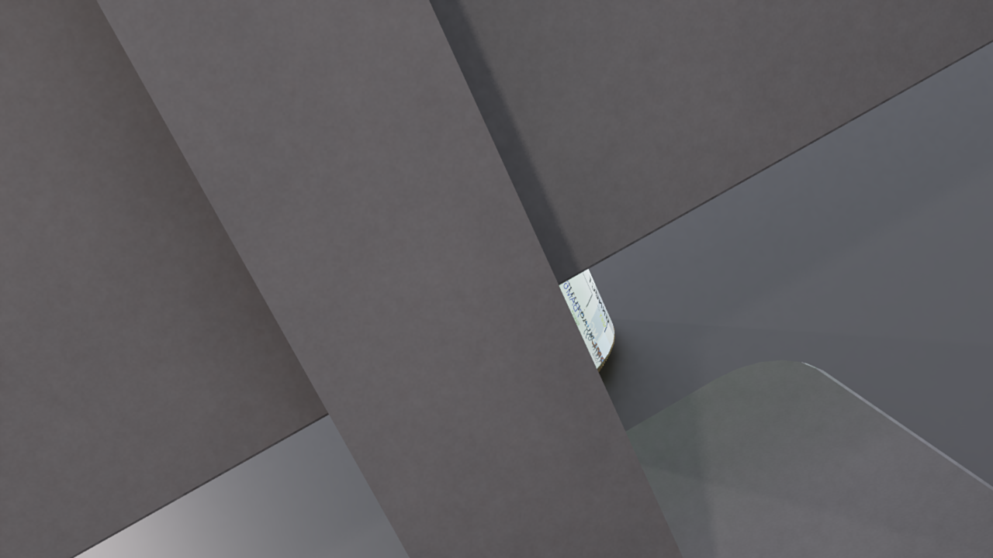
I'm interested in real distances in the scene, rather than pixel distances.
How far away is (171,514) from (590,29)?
314 mm

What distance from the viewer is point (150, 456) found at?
311 millimetres

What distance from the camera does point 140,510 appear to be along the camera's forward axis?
0.315m

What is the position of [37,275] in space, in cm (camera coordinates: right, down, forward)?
(-9.4, -0.1, 29.2)

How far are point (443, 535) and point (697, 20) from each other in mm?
128

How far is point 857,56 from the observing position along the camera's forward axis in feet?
1.106

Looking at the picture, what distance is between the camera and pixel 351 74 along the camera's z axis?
0.273 metres

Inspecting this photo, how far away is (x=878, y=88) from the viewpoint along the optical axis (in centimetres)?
34.2

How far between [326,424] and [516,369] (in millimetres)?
271

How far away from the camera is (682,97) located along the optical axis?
32.6 centimetres

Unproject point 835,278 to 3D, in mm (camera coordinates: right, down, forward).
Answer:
(119, 0, 499)

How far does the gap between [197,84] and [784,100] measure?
5.59 inches

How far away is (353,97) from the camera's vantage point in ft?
0.900

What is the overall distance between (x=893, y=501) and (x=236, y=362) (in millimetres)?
176

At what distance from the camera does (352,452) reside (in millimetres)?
297

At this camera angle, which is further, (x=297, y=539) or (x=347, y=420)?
(x=297, y=539)

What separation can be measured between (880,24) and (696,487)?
14.6 centimetres

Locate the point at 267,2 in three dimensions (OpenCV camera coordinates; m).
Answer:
(-0.042, -0.051, 0.264)

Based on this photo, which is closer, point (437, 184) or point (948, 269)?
point (437, 184)

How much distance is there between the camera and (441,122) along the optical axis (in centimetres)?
28.1
